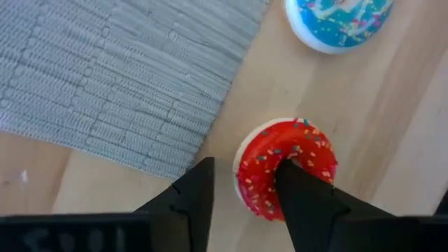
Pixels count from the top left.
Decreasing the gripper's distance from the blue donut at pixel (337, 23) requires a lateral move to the right.
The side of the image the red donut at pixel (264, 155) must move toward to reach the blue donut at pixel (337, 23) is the right.
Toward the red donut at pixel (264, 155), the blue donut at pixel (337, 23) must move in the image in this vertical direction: down.
